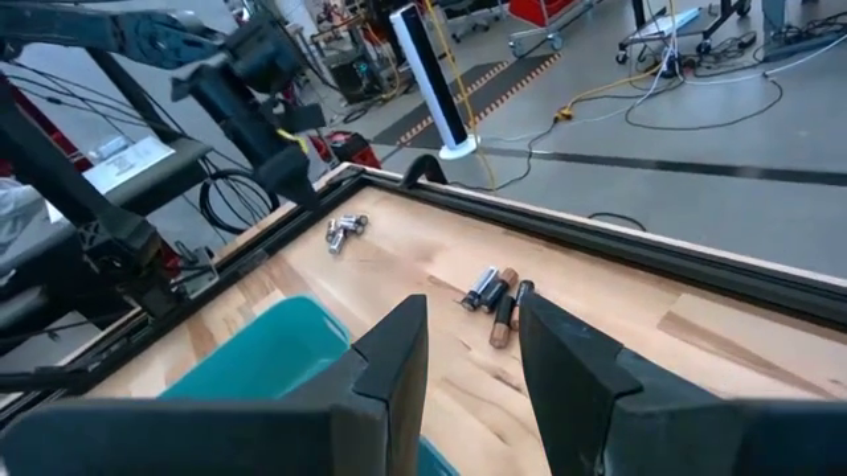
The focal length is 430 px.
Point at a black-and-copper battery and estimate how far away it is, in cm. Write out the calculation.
Location: (471, 298)
Edge pixels: (466, 309), (496, 269)
Span in pixels = √((496 − 466)² + (309 − 269)²) = 50 px
Physical span ≈ 5.0 cm
Depth = focal length × physical span ÷ span in pixels = 430 × 5.0 ÷ 50 = 43.0 cm
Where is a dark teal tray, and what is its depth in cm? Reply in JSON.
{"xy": [295, 339], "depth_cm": 41.4}
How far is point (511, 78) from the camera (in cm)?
349.2
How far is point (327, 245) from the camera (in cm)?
64.5
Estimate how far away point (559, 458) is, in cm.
8.5
